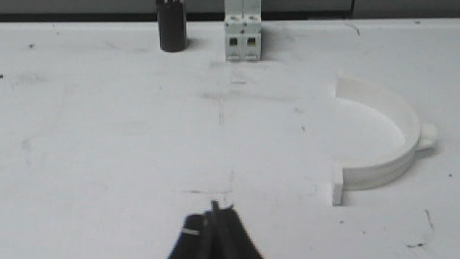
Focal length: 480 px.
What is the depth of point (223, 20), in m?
0.571
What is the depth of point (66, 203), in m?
0.333
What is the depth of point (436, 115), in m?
0.400
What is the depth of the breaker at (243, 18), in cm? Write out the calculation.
True size ≈ 3.4 cm
Opposite edges: (225, 18), (260, 18)
Apparent size = 260 - 225 = 35 px
Depth = focal length · true size / apparent size = 480 · 3.4 / 35 = 46.6 cm
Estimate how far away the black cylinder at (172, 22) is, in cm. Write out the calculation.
True size ≈ 2.8 cm
Opposite edges: (158, 24), (186, 22)
Apparent size = √((186 - 158)² + (24 - 22)²) = 28 px
Depth = focal length · true size / apparent size = 480 · 2.8 / 28 = 48.0 cm
